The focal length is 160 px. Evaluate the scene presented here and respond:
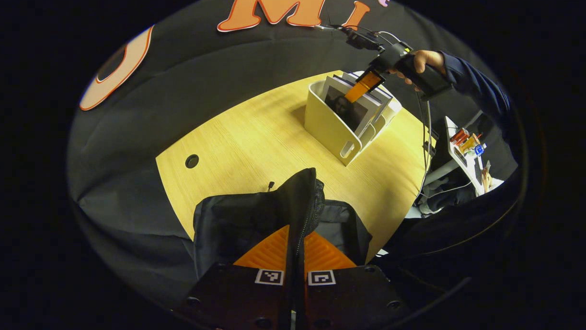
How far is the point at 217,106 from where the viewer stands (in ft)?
1.73

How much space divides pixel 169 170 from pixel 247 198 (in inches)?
14.50

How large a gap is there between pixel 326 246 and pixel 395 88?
4.638 ft

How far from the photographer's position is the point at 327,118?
0.42 metres

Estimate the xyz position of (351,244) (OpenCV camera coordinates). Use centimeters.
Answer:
(15.6, 23.7, 33.4)

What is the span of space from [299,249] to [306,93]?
0.75m

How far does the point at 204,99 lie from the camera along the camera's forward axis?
17.39 inches

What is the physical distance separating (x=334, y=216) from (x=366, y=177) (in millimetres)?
210

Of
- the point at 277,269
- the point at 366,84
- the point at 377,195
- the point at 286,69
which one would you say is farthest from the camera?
the point at 286,69

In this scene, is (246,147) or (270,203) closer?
(270,203)

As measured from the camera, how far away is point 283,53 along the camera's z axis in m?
0.46

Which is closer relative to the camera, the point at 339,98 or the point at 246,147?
the point at 339,98

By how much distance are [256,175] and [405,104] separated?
1431 mm

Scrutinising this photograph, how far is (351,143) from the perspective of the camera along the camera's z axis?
0.41 metres

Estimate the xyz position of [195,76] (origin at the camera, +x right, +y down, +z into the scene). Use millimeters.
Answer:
(-302, -315, 328)

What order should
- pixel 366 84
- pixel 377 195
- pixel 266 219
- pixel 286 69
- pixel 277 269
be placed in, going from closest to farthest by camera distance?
pixel 277 269 < pixel 366 84 < pixel 266 219 < pixel 377 195 < pixel 286 69

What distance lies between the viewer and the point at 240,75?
450 millimetres

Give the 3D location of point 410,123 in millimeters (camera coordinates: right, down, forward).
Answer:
(669, -272, 659)

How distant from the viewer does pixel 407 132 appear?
62.1cm

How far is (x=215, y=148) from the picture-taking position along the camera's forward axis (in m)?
0.50

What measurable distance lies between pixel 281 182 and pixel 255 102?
44.0 centimetres

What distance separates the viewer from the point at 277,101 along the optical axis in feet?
2.09

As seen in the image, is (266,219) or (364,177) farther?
(364,177)
